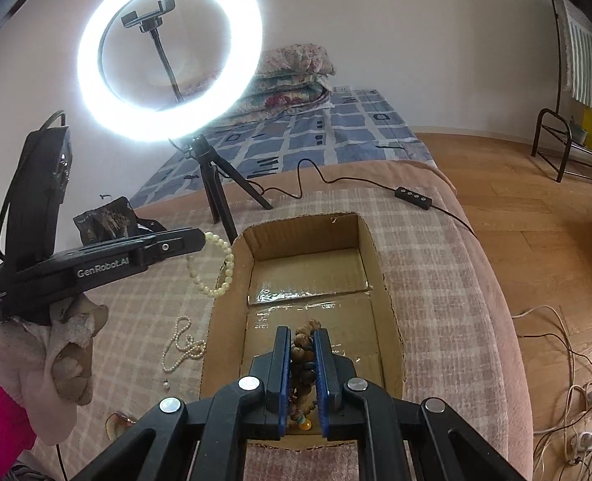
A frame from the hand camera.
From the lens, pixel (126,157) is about 0.796 m away.
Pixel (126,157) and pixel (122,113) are 0.692 m apart.
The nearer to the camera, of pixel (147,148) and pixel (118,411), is pixel (118,411).
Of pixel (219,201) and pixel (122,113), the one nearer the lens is pixel (122,113).
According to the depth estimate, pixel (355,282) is 0.308 m from the camera.
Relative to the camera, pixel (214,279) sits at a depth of 0.376 m.
